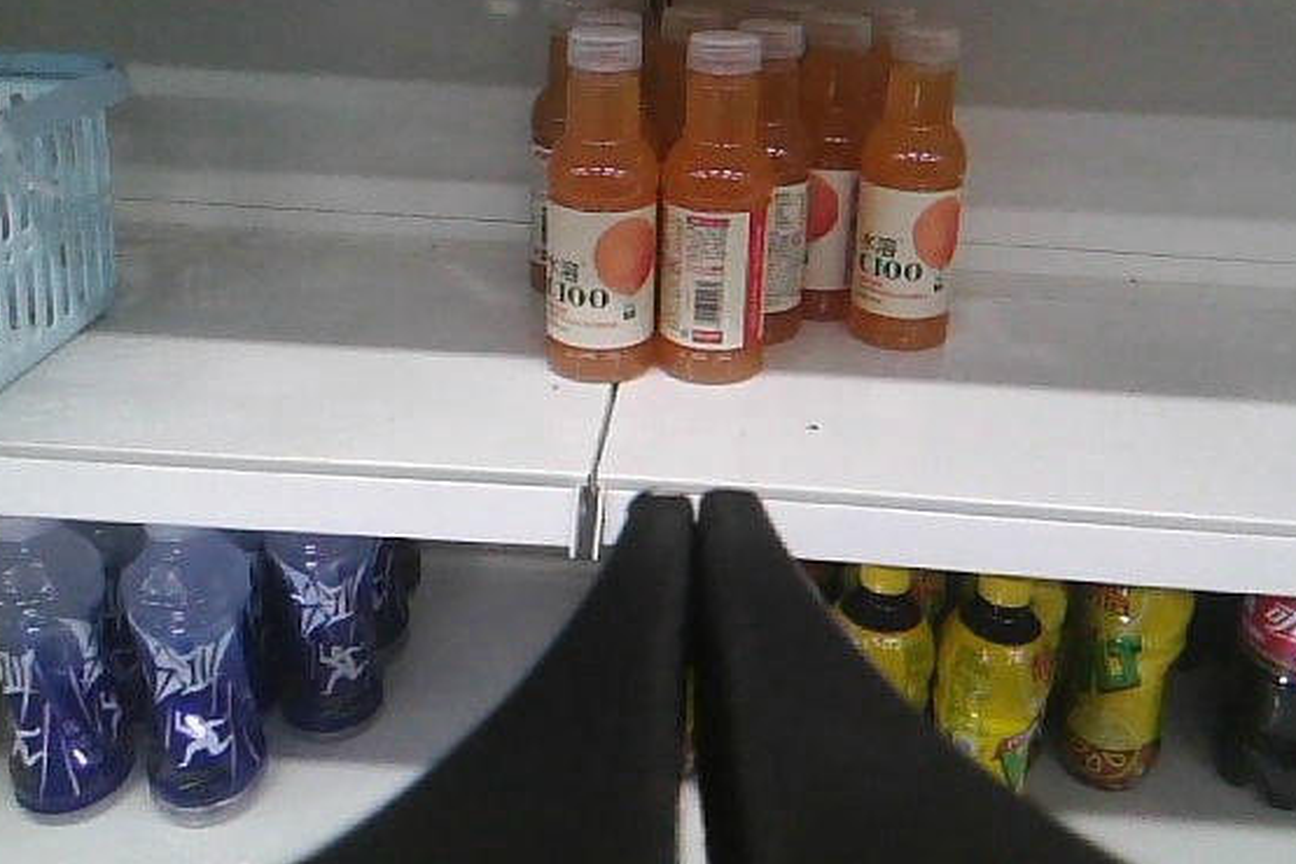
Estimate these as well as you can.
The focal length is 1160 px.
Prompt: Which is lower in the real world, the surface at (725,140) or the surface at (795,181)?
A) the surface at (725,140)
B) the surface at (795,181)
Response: B)

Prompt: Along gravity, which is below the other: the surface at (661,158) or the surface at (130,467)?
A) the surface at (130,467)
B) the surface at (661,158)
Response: A)

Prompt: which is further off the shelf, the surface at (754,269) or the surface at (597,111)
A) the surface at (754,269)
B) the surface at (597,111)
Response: B)

